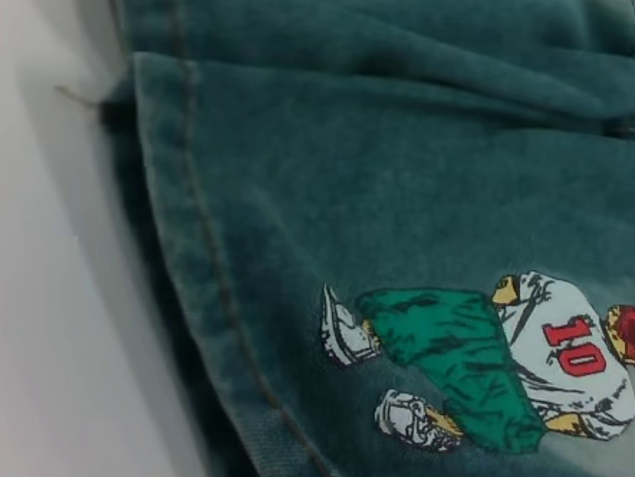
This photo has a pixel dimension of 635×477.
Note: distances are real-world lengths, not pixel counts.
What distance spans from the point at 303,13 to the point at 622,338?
6.17 inches

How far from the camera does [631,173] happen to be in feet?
1.114

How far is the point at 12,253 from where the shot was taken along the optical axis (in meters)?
0.198

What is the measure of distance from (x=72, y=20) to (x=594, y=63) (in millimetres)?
214

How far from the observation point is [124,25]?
0.238m

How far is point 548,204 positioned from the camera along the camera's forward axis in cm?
31.2

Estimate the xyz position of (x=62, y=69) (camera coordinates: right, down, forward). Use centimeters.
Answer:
(-6.6, -4.4, 23.1)

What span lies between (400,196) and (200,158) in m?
0.070

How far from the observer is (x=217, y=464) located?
0.200 metres

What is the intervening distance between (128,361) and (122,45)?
0.092m

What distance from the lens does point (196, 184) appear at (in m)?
0.226

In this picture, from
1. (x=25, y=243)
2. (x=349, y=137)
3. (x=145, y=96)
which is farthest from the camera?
(x=349, y=137)

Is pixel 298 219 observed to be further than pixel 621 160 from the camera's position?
No

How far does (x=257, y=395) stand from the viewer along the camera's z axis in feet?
0.669

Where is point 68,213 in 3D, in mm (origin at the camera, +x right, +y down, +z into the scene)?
(-59, -6, 211)

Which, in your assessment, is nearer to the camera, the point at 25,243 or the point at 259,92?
the point at 25,243

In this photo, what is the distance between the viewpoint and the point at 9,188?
205mm

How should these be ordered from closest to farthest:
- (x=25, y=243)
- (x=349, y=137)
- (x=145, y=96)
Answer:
(x=25, y=243) < (x=145, y=96) < (x=349, y=137)

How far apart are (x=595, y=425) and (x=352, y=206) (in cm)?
10.2

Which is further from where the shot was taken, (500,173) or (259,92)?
(500,173)

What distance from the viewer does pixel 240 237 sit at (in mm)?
223

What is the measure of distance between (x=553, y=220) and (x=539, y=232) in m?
0.011

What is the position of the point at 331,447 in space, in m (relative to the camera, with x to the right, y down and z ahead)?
(0.003, 0.049, 0.206)
